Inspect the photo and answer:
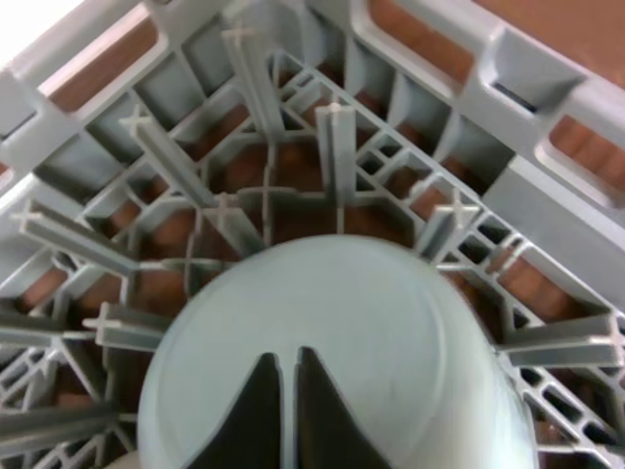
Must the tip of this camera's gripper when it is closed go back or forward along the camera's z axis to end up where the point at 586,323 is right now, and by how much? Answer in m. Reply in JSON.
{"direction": "forward", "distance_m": 0.035}

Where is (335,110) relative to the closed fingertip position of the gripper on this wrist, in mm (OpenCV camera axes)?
(15, -77, 52)

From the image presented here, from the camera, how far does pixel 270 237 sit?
0.210 meters

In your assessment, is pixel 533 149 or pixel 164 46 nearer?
pixel 533 149

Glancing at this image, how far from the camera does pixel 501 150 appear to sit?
0.184m

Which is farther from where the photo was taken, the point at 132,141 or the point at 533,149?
the point at 132,141

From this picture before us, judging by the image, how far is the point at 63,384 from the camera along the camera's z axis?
0.209 m

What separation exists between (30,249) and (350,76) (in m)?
0.197

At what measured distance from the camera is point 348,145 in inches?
6.58

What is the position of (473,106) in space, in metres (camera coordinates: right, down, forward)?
(0.063, -0.050, 0.170)

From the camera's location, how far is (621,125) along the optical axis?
0.130 metres

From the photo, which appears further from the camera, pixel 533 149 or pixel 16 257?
pixel 16 257

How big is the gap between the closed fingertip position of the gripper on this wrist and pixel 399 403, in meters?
0.034

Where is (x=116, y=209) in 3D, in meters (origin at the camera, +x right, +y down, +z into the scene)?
(-0.113, -0.015, 0.235)

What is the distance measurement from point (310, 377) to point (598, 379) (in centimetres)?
16.2

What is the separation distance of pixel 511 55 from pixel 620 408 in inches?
5.73

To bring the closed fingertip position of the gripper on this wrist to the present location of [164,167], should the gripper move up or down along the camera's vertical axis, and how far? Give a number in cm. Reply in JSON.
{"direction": "up", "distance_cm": 6.4}

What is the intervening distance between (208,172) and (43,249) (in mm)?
102

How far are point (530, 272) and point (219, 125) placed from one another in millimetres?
188

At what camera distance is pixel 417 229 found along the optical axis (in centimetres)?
21.2

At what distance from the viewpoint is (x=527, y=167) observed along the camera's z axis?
16.9 centimetres

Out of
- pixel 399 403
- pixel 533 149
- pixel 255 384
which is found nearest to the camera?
pixel 255 384

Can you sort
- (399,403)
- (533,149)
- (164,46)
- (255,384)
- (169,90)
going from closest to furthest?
1. (255,384)
2. (399,403)
3. (533,149)
4. (164,46)
5. (169,90)

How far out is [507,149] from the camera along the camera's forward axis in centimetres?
18.0

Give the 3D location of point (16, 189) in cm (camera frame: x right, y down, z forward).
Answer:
(-14.3, -2.2, 19.1)

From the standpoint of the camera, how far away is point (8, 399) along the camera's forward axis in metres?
0.202
